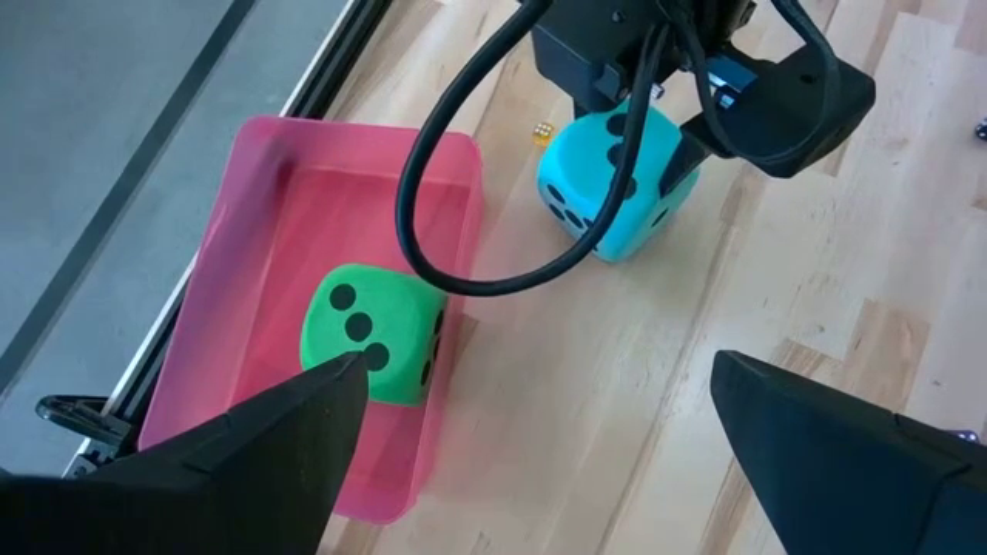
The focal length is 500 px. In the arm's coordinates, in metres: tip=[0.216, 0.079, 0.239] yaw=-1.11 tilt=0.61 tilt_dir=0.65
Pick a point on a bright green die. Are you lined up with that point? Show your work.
Bright green die: pixel (370, 333)
Where the gripper would land, going straight down: (562, 397)
Gap right in the picture ≈ -0.111 m
Gap up in the picture ≈ 0.036 m
Picture right, in the arm's axes = (cos(yaw), sin(yaw)) = (cos(-1.11), sin(-1.11)) = (0.445, -0.896)
Picture up, in the arm's axes = (-sin(yaw), cos(yaw)) = (0.896, 0.445)
Move = gap right · picture right + gap up · picture up = -0.111 · (0.445, -0.896) + 0.036 · (0.896, 0.445) = (-0.017, 0.115) m
New position = tip + move = (0.216, 0.079) + (-0.017, 0.115) = (0.199, 0.194) m
Length of the move = √((-0.017)² + 0.115²) = 0.116 m
Lined up (within 0.02 m)? 0.116 ≥ 0.02, so no
